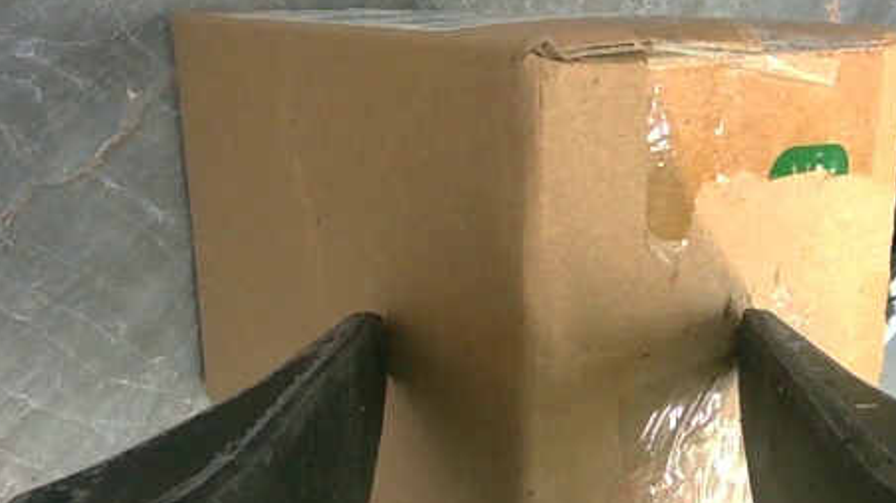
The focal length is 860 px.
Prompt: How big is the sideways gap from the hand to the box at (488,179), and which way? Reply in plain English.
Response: To line the gripper up with the box at (488,179), it needs to move 1 cm left.

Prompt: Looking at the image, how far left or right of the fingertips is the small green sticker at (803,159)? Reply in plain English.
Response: Centering the tool tip on the small green sticker at (803,159) calls for a sideways translation of 4 cm right.

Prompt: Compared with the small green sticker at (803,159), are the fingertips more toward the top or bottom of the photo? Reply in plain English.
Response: The fingertips are closer to the bottom edge than the small green sticker at (803,159).

